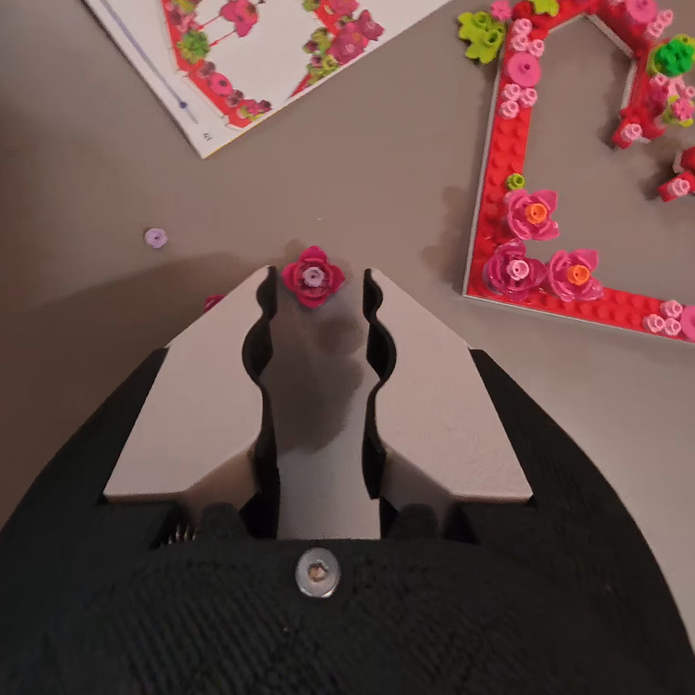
(1) Tell me how far it is between the spot at [296, 392] and the spot at [372, 156]. In inches, please. Tell me briefly.
Solution: Roughly 4.2 in in a straight line.
(2) Of the spot at [224, 426] and the spot at [34, 194], which one is farther from the camera? Tell me briefly.
Solution: The spot at [34, 194], by depth.
(3) what is distance between the spot at [346, 248] and the spot at [34, 194]
In inches, please. Answer in a sentence.
Solution: It's about 5.0 in.
